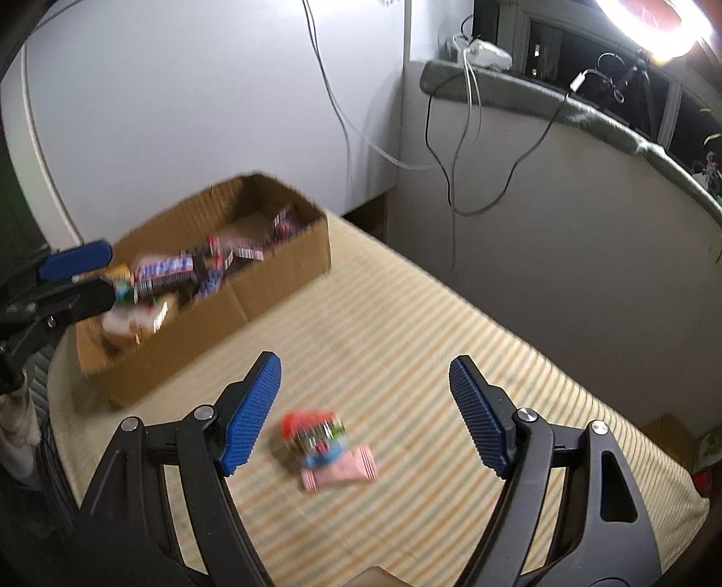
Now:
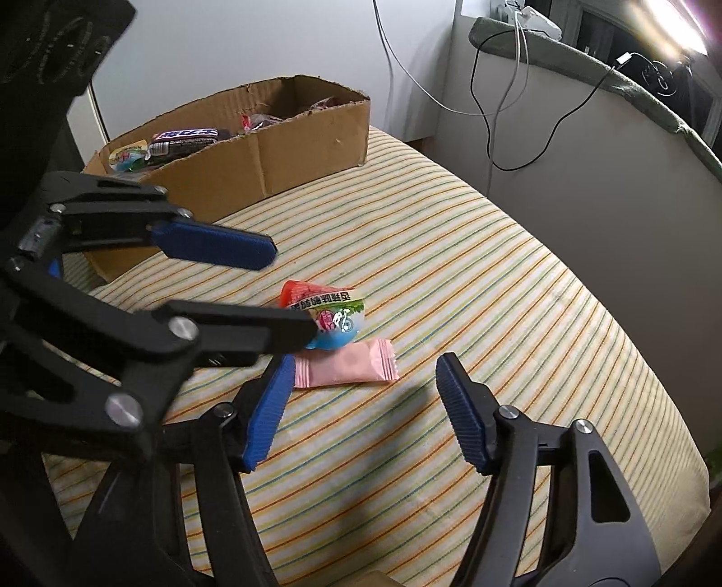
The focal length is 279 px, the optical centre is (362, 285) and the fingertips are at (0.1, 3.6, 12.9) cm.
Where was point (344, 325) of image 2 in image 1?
[333, 447]
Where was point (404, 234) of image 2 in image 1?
[372, 350]
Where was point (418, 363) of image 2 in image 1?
[393, 460]
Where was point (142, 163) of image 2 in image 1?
[132, 300]
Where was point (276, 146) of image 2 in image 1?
[249, 287]
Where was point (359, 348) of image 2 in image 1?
[347, 458]
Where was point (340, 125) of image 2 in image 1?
[303, 251]
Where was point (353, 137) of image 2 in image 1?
[316, 257]
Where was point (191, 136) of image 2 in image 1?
[170, 274]
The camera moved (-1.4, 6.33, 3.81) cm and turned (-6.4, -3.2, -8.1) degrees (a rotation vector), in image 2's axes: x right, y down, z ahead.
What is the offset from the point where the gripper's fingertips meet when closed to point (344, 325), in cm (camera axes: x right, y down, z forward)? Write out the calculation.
In image 1: (333, 447)
Lens distortion: too large to triangulate
Depth ≈ 12.8 cm
Right of the camera = (x - centre x) × depth / focal length = (344 - 362) × 12.8 / 279 = -0.8 cm
Down from the camera = (y - centre y) × depth / focal length = (325 - 285) × 12.8 / 279 = 1.8 cm
From the fingertips = (right, down, depth) - fingertips = (-0.8, 1.8, 12.8) - (0.1, 3.6, 12.9) = (-0.9, -1.8, -0.1) cm
Is that point where the fingertips would close? maybe
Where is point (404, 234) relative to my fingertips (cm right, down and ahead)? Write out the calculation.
In image 1: (372, 350)
Lens distortion: small
Without the rotation = (372, 350) rotated by (6.4, 3.2, 8.1) degrees = (380, 320)
Shift in y = 320 - 234 = 86 px
Pixels from centre = 320 - 285 = 35 px
Depth = (focal length × move down - pixels from centre × move ahead) / shift = (279 × 6.33 - 35 × 3.81) / 86 = (1766.07 - 133.35) / 86 = 1632.72 / 86 = 19.0 cm
Right of the camera = (x - centre x) × depth / focal length = (404 - 362) × 19.0 / 279 = 2.9 cm
Down from the camera = (y - centre y) × depth / focal length = (234 - 285) × 19.0 / 279 = -3.5 cm
From the fingertips = (right, down, depth) - fingertips = (2.9, -3.5, 19.0) - (0.1, 3.6, 12.9) = (2.8, -7.1, 6.1) cm
Is that point where the fingertips would close? no
